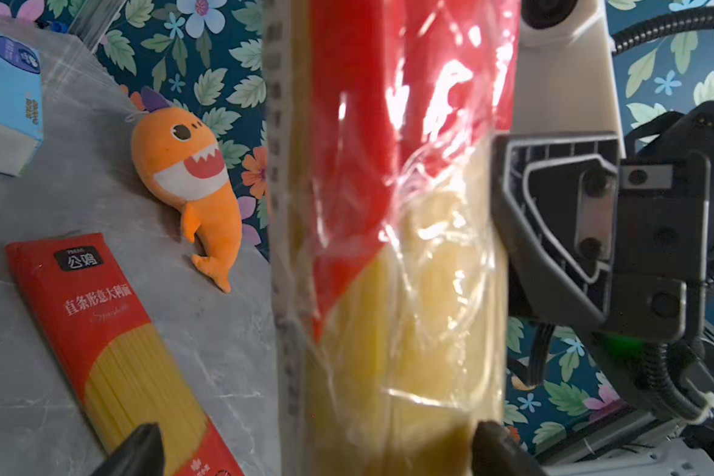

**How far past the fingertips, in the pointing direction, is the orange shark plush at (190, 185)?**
407mm.

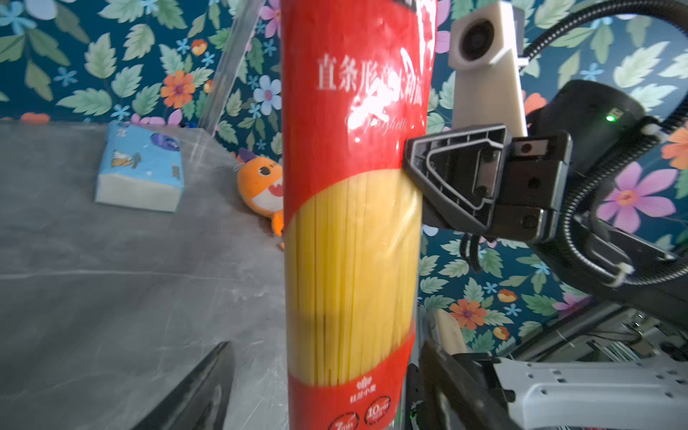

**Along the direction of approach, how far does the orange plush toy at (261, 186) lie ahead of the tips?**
390mm.

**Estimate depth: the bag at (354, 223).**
115mm.

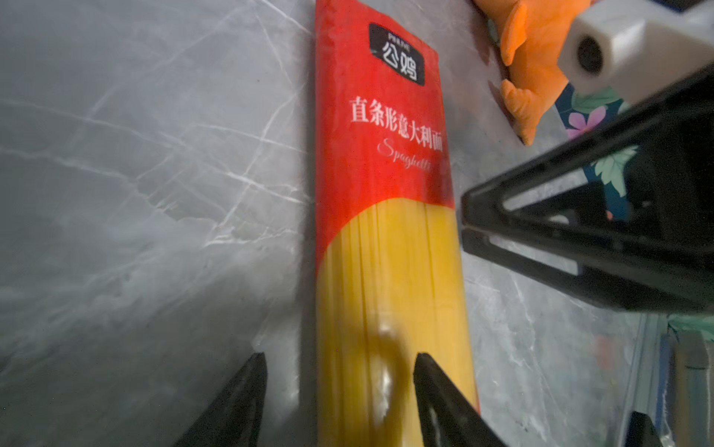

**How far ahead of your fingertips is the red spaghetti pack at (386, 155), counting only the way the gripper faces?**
54mm.

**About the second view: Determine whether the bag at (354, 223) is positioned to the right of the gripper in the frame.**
Yes.

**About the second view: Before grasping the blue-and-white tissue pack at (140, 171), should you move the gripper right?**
No.

